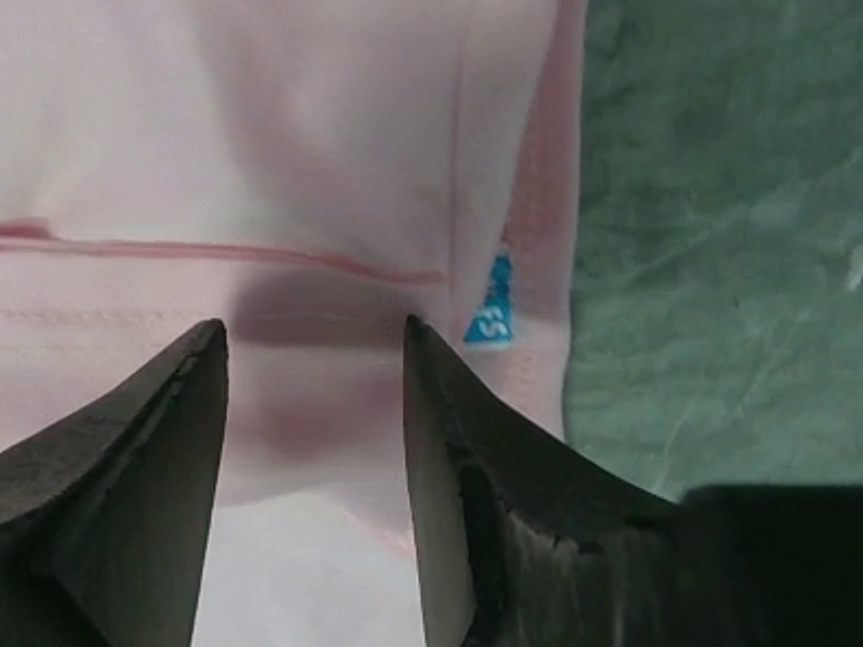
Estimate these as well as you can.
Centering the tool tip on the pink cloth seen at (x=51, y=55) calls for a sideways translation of 1.6 inches left.
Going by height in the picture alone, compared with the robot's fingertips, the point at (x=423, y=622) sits lower.
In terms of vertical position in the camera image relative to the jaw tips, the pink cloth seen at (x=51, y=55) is further up.
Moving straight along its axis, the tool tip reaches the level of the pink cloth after 1.1 inches.
